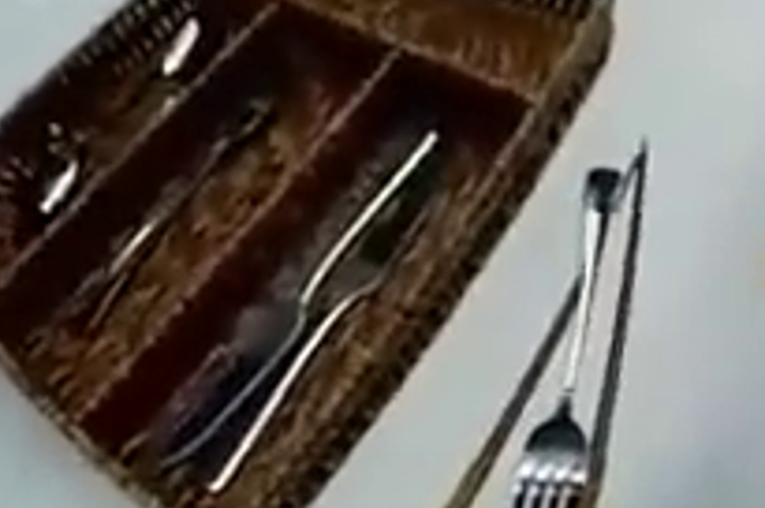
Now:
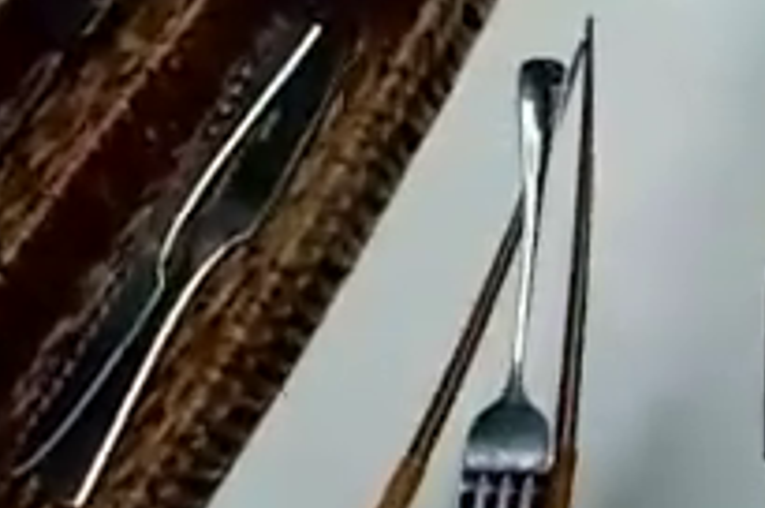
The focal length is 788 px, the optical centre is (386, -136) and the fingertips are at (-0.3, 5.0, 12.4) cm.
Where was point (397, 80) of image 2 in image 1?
[495, 179]
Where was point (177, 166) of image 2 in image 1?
[316, 236]
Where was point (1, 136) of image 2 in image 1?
[169, 205]
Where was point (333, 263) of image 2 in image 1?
[438, 312]
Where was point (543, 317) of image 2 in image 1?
[591, 357]
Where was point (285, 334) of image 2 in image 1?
[398, 361]
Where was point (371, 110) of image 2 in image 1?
[474, 200]
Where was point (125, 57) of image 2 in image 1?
[274, 150]
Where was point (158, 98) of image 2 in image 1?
[305, 186]
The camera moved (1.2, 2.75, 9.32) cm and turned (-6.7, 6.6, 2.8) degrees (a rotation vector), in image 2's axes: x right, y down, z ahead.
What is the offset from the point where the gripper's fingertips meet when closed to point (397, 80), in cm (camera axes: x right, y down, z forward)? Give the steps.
Match in image 1: (495, 179)
Lens distortion: too large to triangulate
Depth by eye ≈ 25.2 cm
Right of the camera ≈ 0.4 cm
Down from the camera ≈ 7.1 cm
From the fingertips = (right, down, depth) - fingertips = (0.4, 7.1, 25.2) - (-0.3, 5.0, 12.4) = (0.7, 2.1, 12.8) cm
Would closing now pinch that exact spot? no
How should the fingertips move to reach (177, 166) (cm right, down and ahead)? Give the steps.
Match in image 1: (316, 236)
Lens distortion: too large to triangulate
Depth by eye ≈ 28.0 cm
Right of the camera ≈ -8.0 cm
Down from the camera ≈ 11.6 cm
From the fingertips = (right, down, depth) - fingertips = (-8.0, 11.6, 28.0) - (-0.3, 5.0, 12.4) = (-7.7, 6.6, 15.6) cm
Would closing now pinch that exact spot? no
